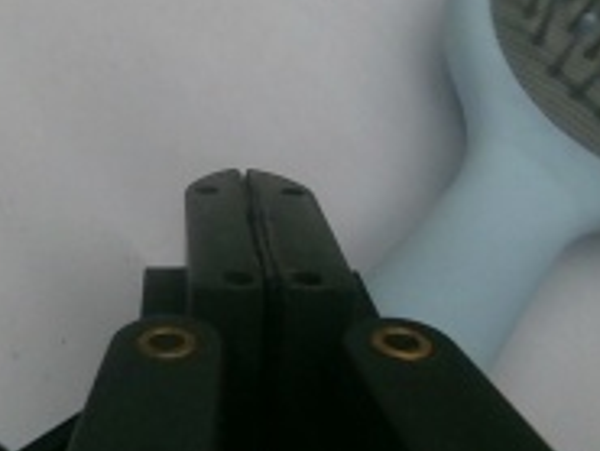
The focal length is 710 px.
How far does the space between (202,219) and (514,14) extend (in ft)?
0.245

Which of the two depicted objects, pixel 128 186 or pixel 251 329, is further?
pixel 128 186

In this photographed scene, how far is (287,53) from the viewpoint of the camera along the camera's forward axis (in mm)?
150

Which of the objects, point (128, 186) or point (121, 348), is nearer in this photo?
point (121, 348)

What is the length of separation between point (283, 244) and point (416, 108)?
0.243 feet

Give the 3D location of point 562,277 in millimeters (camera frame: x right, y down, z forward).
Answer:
(48, 10, 141)

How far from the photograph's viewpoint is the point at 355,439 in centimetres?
7.1

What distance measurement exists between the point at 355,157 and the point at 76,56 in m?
0.060

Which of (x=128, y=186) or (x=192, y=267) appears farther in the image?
(x=128, y=186)

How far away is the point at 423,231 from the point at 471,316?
0.053 ft

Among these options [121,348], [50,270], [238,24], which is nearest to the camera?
[121,348]

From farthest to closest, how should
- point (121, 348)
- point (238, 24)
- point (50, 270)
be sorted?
point (238, 24) > point (50, 270) > point (121, 348)

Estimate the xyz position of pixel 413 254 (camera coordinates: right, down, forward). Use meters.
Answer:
(0.017, 0.004, 0.113)

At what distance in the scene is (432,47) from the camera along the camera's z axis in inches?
6.26

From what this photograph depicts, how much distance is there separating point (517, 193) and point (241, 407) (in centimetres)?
6.1

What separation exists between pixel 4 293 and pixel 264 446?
59 mm

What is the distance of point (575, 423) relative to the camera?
130 mm

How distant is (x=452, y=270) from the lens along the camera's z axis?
110 mm

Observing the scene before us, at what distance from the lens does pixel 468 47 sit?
132 millimetres

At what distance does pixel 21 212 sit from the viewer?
0.123m

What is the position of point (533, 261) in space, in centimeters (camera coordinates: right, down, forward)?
(3.6, 0.6, 11.7)

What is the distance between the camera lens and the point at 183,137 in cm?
13.6

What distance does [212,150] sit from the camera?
13.7 centimetres
